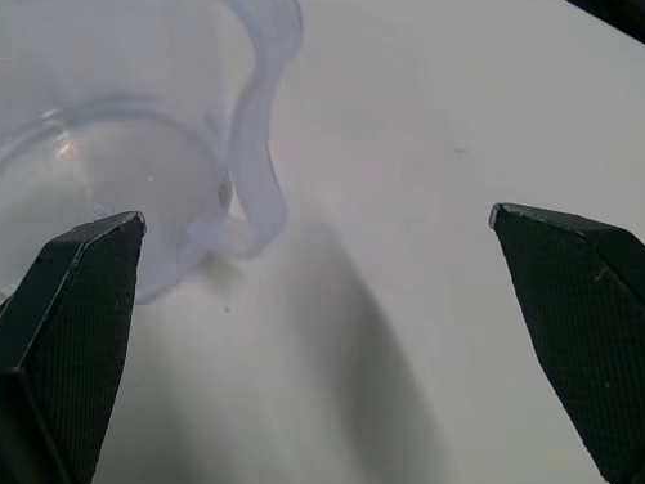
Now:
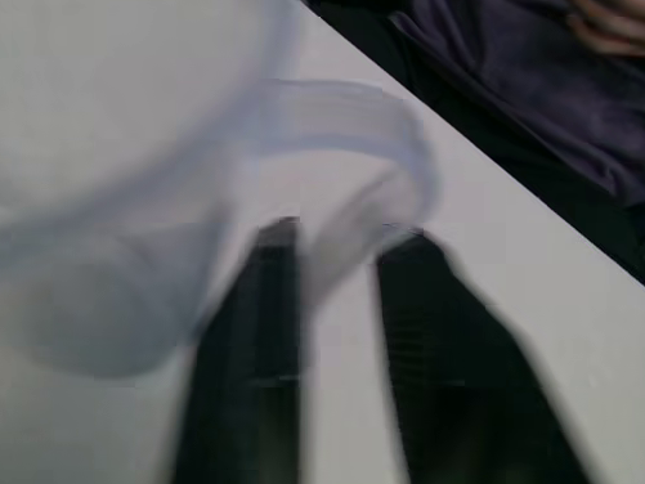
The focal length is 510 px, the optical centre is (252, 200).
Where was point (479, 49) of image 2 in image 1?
out of view
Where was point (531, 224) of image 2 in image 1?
out of view
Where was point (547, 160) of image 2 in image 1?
out of view
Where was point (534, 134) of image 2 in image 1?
out of view
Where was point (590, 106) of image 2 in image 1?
out of view
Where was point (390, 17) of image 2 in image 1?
out of view
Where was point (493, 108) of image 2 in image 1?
out of view
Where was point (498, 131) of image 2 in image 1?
out of view
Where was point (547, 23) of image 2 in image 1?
out of view
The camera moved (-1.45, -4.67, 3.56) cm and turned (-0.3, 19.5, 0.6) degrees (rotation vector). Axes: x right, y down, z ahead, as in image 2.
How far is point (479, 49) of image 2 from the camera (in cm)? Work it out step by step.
In image 1: out of view, so can't triangulate
Depth by eye ≈ 63.0 cm
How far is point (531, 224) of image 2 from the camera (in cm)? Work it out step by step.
In image 1: out of view, so can't triangulate
Depth by eye ≈ 23.1 cm
